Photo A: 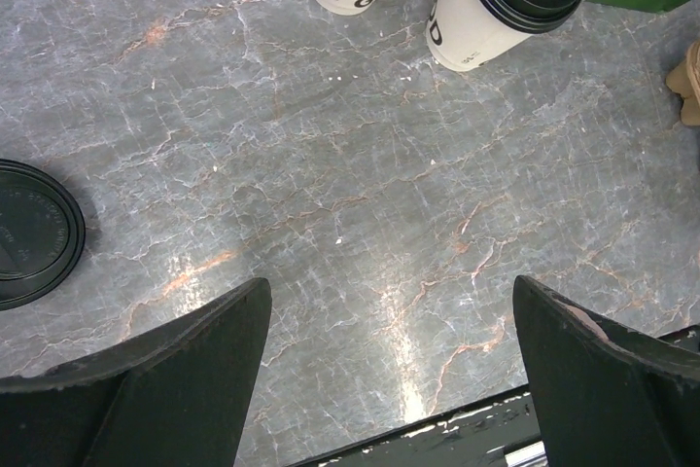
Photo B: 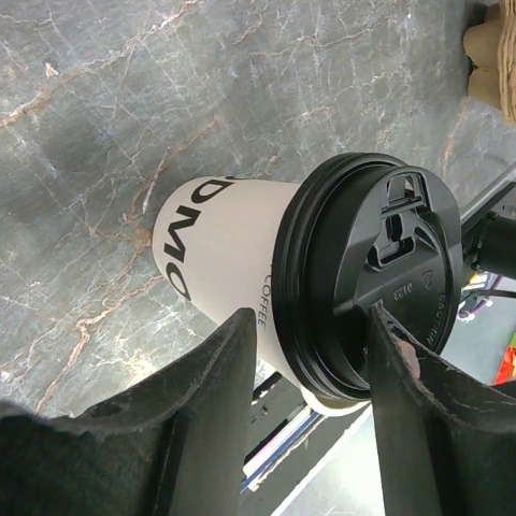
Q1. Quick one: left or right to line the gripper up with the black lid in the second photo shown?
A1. right

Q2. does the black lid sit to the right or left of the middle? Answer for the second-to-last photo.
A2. left

